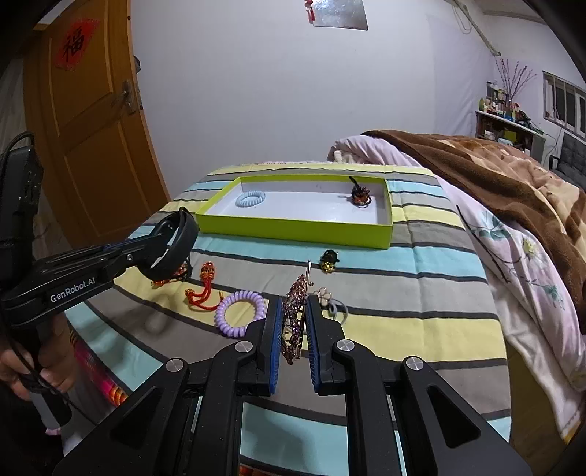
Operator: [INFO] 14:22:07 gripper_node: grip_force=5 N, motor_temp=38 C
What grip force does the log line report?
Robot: 5 N
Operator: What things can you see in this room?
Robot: I can see a table with a striped cloth, a shallow open box, several hair ties and clips, a bed with blankets, a wooden door and a black gripper.
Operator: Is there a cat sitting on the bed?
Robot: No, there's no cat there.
Operator: Depth reading at the green tray at (293, 229)? Tell me briefly.
Robot: 27.7 cm or so.
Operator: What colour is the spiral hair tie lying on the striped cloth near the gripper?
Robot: The spiral hair tie on the cloth is light purple.
Operator: What's the range from the camera to pixel (179, 349)? Tell me briefly.
Robot: Approximately 17.9 cm.
